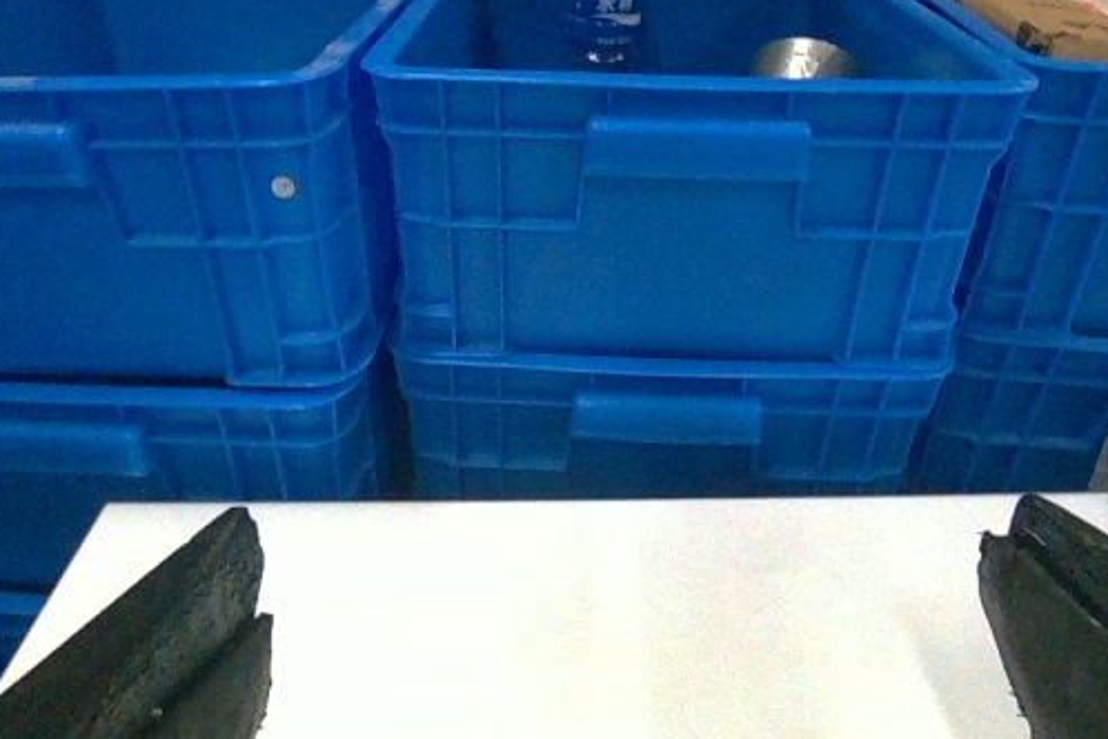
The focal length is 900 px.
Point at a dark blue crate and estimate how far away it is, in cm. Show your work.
Position in the image: (532, 426)
Edges: (412, 423), (913, 438)
Size in the image = sqrt((913 - 412)^2 + (438 - 423)^2) = 501 px
Actual size: about 29.2 cm
Depth = focal length * actual size / size in the image = 900 * 29.2 / 501 = 52.5 cm
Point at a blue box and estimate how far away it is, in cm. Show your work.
Position in the image: (701, 210)
Edges: (390, 140), (997, 156)
Size in the image = sqrt((997 - 390)^2 + (156 - 140)^2) = 607 px
Actual size: about 29.5 cm
Depth = focal length * actual size / size in the image = 900 * 29.5 / 607 = 43.7 cm
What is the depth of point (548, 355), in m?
0.500
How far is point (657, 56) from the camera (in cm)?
81.6
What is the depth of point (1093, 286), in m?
0.506
